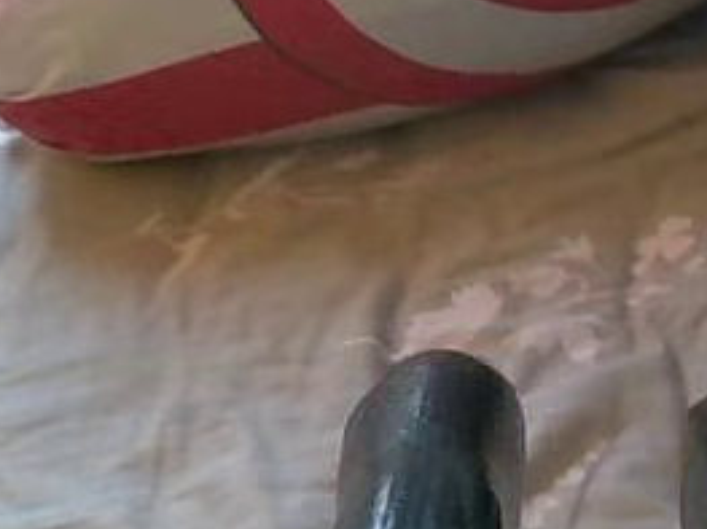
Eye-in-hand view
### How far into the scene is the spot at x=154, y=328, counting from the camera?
The depth of the spot at x=154, y=328 is 0.664 meters.

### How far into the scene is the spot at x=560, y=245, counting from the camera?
The depth of the spot at x=560, y=245 is 0.609 meters.

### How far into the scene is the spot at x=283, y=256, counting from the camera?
The depth of the spot at x=283, y=256 is 0.679 meters.

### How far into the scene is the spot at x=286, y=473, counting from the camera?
The depth of the spot at x=286, y=473 is 0.538 meters.

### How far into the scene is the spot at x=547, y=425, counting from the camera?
The depth of the spot at x=547, y=425 is 0.510 meters.

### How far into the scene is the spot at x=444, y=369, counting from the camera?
The depth of the spot at x=444, y=369 is 0.090 meters.

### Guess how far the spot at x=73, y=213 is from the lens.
The z-distance from the camera to the spot at x=73, y=213 is 0.789 meters.

